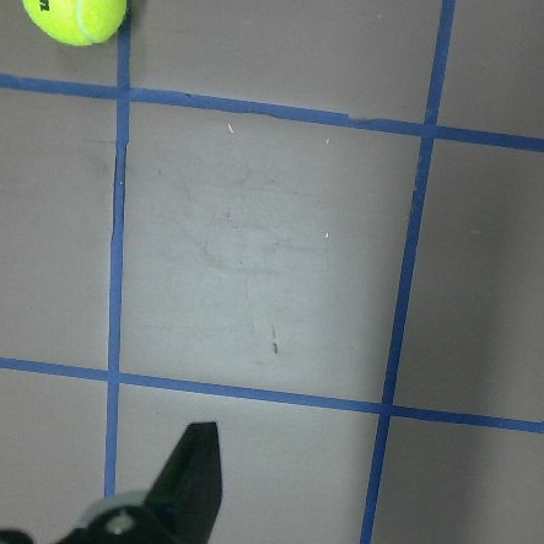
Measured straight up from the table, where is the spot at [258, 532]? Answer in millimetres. 0mm.
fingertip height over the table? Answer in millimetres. 319mm.
